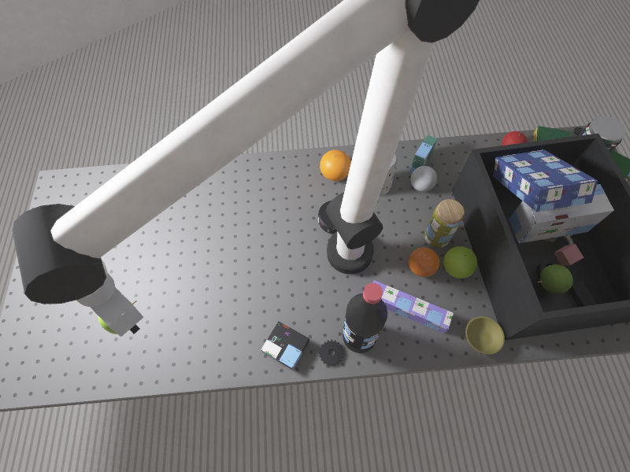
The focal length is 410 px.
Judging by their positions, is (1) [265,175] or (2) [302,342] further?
(1) [265,175]

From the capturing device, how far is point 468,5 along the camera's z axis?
435 mm

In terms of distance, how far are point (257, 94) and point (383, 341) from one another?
0.650 meters

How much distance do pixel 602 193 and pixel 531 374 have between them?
1.101m

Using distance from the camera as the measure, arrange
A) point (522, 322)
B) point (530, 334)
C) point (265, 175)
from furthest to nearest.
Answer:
1. point (265, 175)
2. point (530, 334)
3. point (522, 322)

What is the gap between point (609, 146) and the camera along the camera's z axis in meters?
0.982

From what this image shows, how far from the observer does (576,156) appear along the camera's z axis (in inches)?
39.54

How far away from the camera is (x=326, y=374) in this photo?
2.908 ft

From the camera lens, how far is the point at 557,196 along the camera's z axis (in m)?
0.810

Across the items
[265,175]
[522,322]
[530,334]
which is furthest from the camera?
[265,175]

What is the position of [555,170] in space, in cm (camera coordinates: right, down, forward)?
(50.3, -13.7, 85.8)

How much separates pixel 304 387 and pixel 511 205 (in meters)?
1.098

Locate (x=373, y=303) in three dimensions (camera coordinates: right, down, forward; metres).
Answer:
(0.094, 0.108, 0.658)

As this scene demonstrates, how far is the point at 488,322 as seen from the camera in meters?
0.912

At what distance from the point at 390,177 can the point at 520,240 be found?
33.1 cm

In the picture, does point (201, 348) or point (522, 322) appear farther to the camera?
point (201, 348)

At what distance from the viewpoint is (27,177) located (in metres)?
2.215

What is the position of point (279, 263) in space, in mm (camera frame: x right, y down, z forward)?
(-86, 67, 1006)

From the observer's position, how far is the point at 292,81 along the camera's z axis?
434 mm

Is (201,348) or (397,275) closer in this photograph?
(201,348)

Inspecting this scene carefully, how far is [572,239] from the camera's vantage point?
3.324ft

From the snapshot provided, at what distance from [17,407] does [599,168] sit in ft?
4.554

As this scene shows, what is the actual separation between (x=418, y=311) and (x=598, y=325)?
39.8 cm
